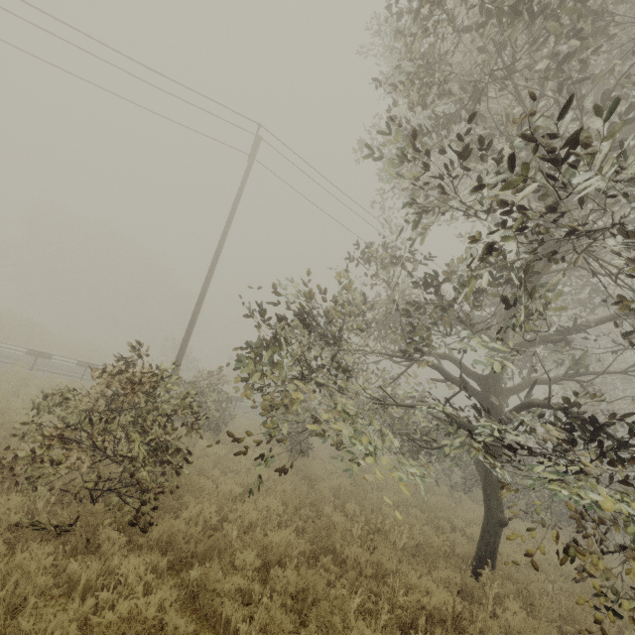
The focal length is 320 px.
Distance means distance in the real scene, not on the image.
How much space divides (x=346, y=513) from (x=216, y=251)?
33.7 feet

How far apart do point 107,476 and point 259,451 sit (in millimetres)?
5906

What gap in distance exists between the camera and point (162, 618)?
3.78 m

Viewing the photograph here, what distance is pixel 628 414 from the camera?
4.29 m

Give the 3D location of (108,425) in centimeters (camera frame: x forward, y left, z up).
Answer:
(496, 327, -168)

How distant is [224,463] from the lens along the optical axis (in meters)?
9.20

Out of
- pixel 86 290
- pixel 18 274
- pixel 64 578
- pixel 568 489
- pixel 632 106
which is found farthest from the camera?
pixel 86 290

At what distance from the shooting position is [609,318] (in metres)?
6.95

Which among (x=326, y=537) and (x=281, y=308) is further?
(x=281, y=308)

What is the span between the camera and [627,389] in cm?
1689

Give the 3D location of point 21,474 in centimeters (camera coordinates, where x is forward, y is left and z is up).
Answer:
(517, 482, -256)

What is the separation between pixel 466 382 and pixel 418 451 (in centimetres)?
387

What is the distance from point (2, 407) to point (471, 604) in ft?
38.3

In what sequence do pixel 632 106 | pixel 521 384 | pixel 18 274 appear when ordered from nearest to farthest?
pixel 632 106
pixel 521 384
pixel 18 274

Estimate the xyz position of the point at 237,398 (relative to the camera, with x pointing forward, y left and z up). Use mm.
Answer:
(19594, 4929, -4990)

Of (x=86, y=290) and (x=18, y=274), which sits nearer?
(x=18, y=274)

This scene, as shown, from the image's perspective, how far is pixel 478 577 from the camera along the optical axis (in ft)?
22.6

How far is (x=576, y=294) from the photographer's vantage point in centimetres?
1092

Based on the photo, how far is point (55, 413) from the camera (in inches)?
208

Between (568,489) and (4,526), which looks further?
(4,526)

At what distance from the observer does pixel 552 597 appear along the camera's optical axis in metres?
7.21
